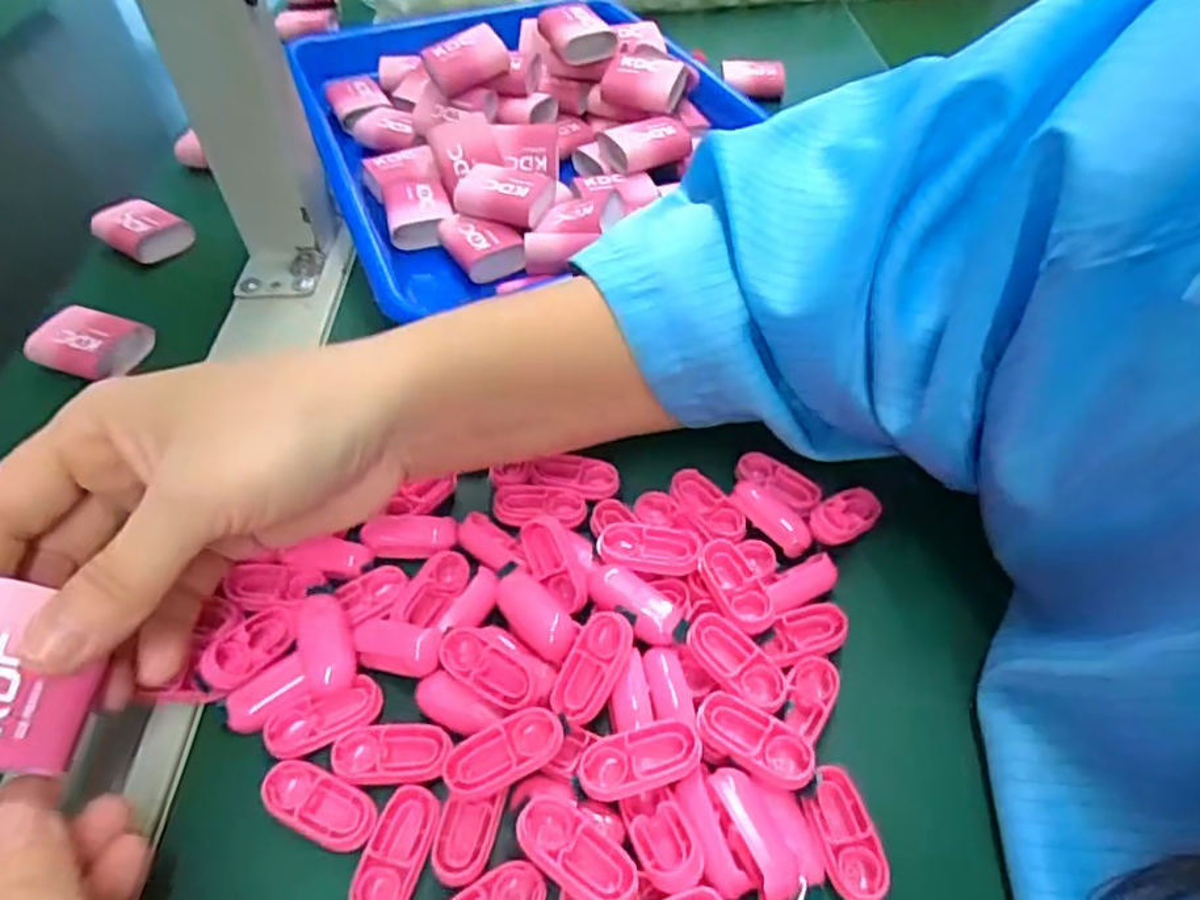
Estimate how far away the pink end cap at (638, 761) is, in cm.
20.7
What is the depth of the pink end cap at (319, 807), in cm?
20.7
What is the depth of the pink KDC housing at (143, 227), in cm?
40.0
